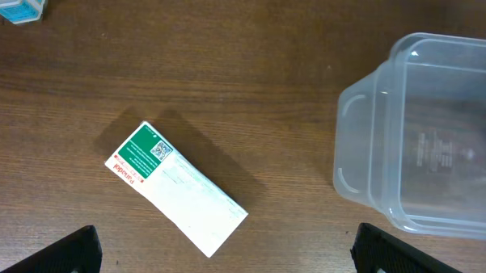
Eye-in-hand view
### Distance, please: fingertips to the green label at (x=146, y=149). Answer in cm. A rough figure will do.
15 centimeters

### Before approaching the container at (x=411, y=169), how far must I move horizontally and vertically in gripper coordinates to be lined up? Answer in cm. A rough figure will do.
Right 19 centimeters, down 7 centimeters

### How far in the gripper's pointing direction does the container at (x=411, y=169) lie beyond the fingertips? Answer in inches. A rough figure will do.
6 inches

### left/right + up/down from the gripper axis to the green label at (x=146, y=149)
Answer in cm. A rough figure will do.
Left 7 centimeters, down 3 centimeters

